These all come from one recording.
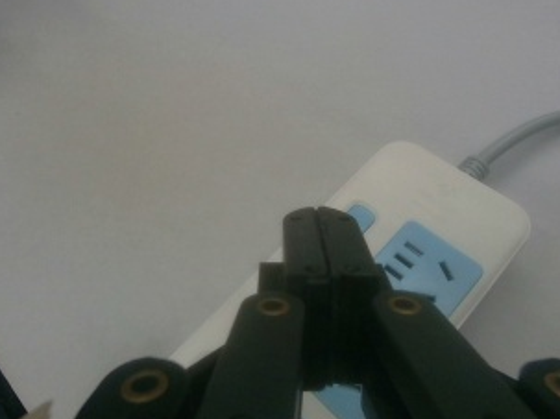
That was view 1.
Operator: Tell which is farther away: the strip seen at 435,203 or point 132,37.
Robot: Point 132,37.
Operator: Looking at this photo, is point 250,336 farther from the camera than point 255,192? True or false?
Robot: False.
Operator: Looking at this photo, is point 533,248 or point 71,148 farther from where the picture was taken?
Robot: Point 71,148.
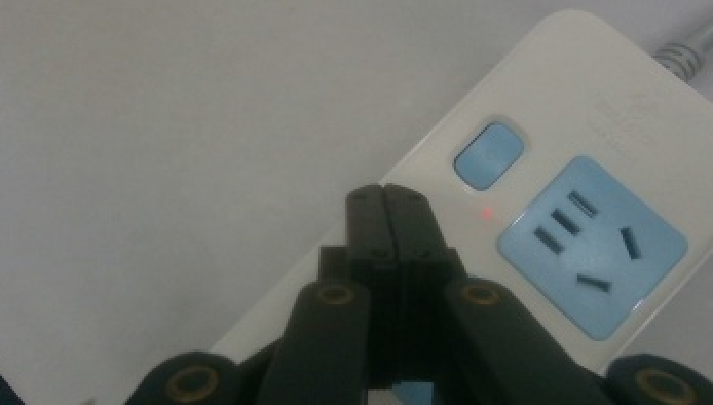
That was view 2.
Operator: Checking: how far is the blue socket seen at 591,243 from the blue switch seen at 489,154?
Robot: 3.2 centimetres.
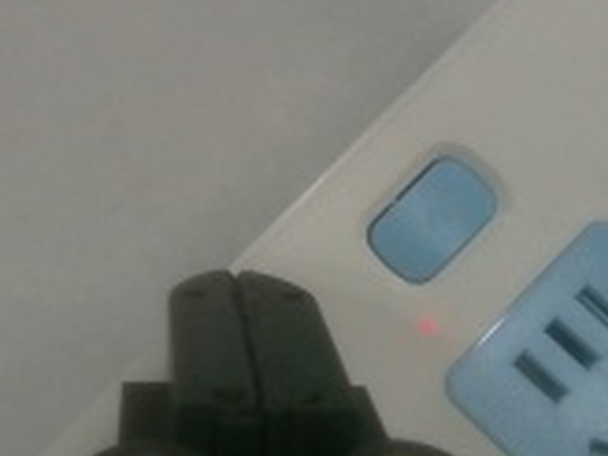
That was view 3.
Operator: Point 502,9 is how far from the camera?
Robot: 12.7 centimetres.
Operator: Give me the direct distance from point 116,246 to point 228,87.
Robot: 3.6 centimetres.
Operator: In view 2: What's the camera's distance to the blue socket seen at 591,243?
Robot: 11.1 centimetres.
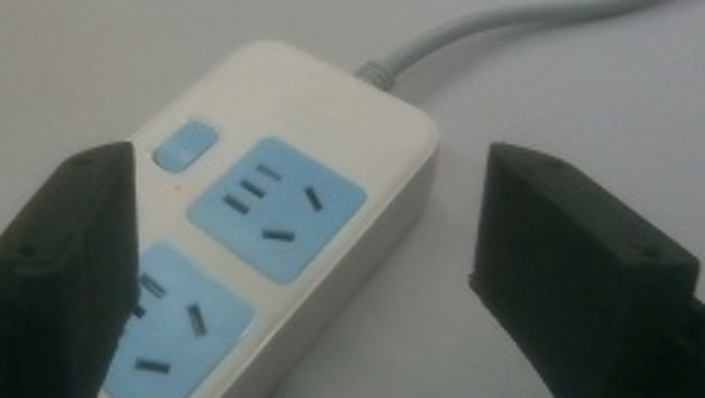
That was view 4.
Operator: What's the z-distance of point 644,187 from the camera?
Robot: 21.1 centimetres.
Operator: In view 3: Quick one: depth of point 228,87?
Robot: 15.0 centimetres.
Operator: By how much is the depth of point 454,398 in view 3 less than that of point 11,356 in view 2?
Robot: 2.9 centimetres.
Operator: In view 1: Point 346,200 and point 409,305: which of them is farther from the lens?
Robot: Point 346,200.
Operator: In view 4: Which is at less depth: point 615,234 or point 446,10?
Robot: Point 615,234.
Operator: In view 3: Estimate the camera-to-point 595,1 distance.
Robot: 12.9 centimetres.
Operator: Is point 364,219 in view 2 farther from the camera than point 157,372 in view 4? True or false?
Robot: False.
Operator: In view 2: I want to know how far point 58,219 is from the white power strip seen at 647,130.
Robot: 18.1 centimetres.
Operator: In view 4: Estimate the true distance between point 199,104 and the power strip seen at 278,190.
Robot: 4.0 centimetres.
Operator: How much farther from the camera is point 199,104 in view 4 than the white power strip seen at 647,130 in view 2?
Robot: 6.6 centimetres.
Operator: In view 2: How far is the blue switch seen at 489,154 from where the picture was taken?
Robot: 11.7 centimetres.
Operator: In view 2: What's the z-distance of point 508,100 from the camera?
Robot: 11.9 centimetres.
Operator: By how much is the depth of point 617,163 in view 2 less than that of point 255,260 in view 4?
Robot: 3.8 centimetres.
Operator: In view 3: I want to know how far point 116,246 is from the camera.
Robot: 14.1 centimetres.
